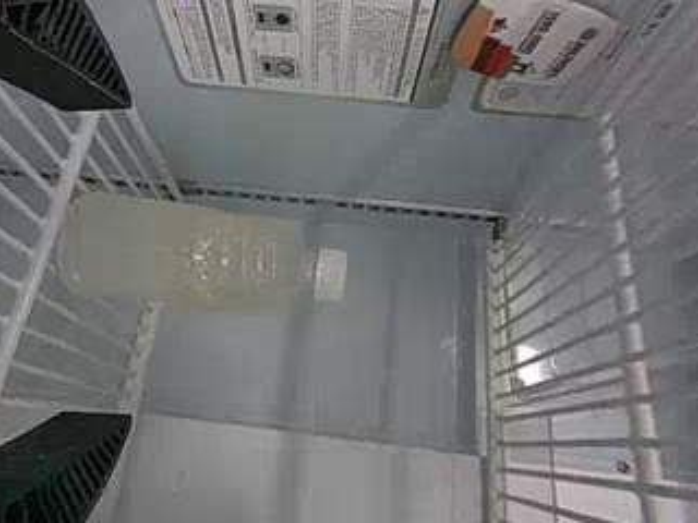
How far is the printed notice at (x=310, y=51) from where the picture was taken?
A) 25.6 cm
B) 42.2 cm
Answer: A) 25.6 cm
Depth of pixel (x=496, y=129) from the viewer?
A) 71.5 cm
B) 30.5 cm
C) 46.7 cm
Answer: B) 30.5 cm
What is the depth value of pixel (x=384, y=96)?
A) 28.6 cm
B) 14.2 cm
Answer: A) 28.6 cm
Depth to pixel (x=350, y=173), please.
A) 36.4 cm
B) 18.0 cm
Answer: A) 36.4 cm
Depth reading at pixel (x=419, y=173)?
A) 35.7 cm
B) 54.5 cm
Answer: A) 35.7 cm
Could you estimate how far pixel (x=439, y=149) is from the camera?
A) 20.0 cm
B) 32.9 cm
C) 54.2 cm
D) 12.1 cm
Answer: B) 32.9 cm
